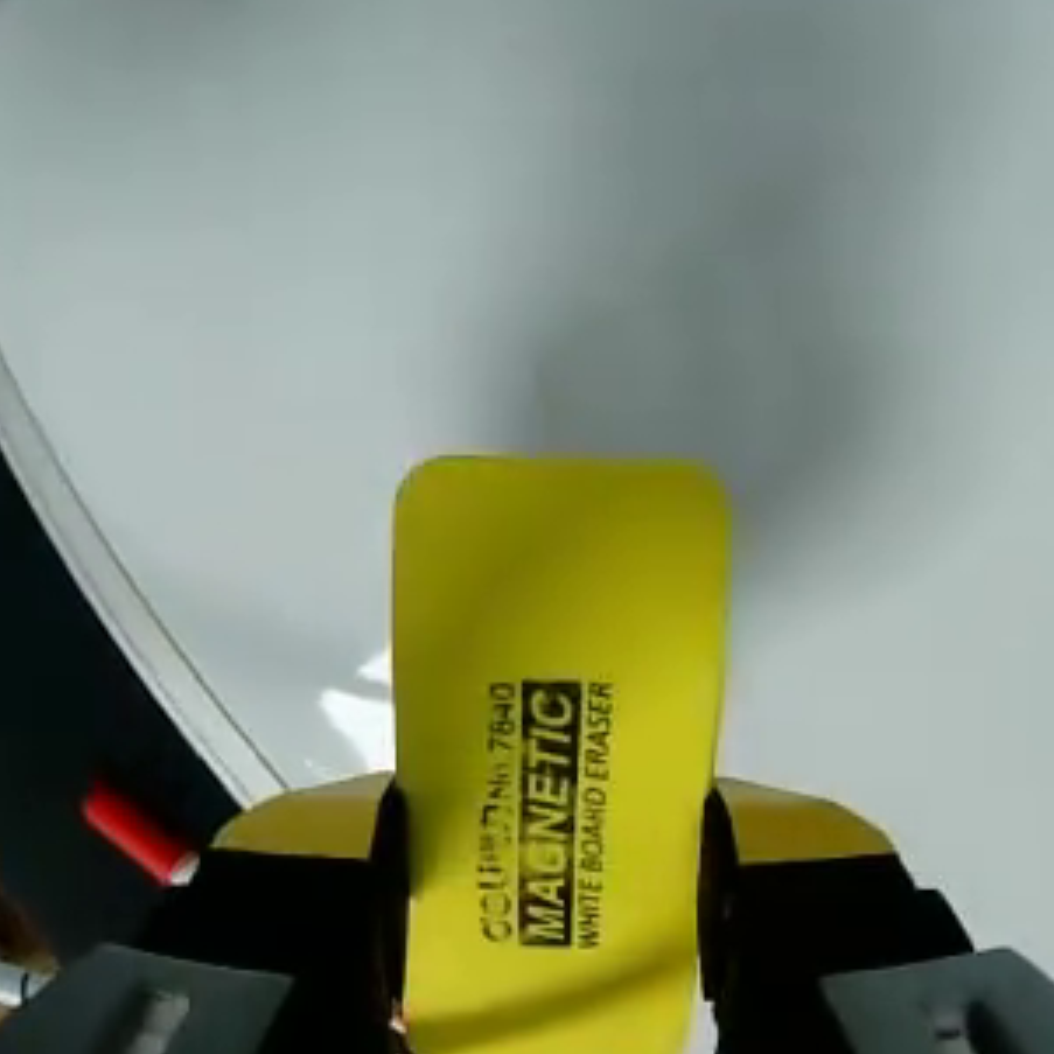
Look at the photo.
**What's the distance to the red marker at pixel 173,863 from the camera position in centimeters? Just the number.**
18.9

